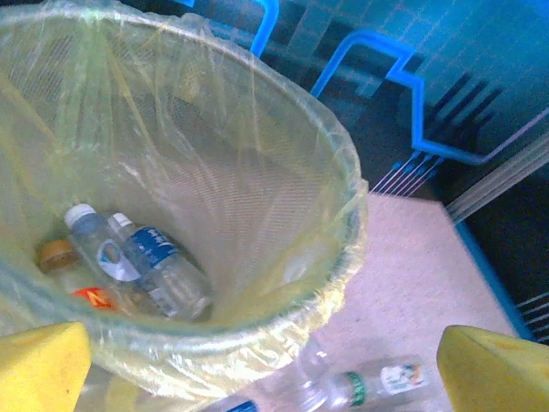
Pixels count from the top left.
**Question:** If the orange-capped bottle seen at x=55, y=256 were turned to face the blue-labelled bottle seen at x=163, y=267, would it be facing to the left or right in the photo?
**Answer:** right

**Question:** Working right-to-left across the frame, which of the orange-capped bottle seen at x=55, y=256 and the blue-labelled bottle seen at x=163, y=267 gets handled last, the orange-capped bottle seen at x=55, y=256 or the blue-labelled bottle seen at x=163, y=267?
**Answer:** the orange-capped bottle

